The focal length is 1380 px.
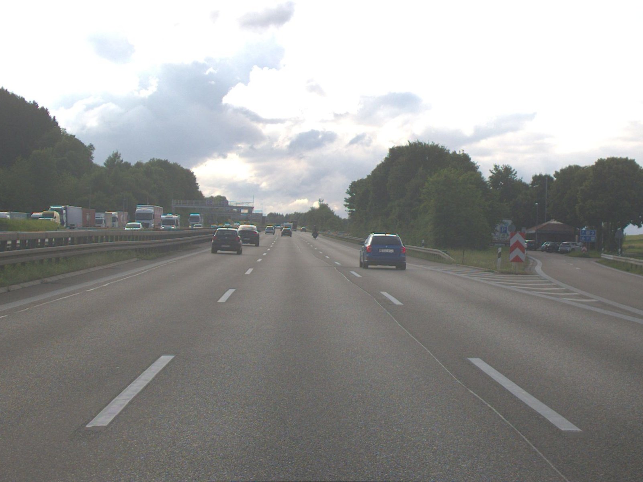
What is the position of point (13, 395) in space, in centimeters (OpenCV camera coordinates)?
(-276, 138, 1232)

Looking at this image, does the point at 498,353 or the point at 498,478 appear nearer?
the point at 498,478

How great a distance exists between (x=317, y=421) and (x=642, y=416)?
2759mm

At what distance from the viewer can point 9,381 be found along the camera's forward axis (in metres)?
13.4

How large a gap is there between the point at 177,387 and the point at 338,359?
3546 millimetres

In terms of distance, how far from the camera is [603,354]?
17275 mm

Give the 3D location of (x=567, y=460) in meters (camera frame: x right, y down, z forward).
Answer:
(1.63, 1.45, 9.16)

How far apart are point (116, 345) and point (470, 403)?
6684 mm

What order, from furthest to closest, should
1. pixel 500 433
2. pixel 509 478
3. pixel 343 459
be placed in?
pixel 500 433 → pixel 343 459 → pixel 509 478

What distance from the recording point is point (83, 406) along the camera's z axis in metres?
11.6

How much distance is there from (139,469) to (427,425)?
114 inches

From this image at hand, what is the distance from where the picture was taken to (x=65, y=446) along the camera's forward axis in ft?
31.5

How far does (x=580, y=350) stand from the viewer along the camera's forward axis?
18.0 metres

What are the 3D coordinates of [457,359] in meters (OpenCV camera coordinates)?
(1.60, 1.39, 16.26)

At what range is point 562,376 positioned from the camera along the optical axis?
1456cm

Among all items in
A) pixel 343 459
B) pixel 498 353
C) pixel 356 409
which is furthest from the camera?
pixel 498 353

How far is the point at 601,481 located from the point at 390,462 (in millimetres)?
1442

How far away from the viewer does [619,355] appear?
17.2 metres

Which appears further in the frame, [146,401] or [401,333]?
[401,333]

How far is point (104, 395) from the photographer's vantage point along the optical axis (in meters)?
12.3

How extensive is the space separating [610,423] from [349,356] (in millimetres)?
5749

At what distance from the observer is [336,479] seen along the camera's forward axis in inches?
329

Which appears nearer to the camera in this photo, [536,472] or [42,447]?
[536,472]
